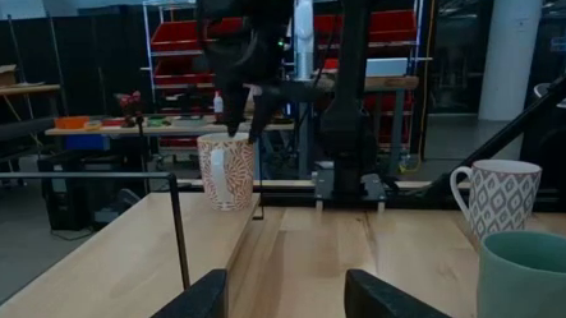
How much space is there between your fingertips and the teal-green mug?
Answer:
~0.282 m
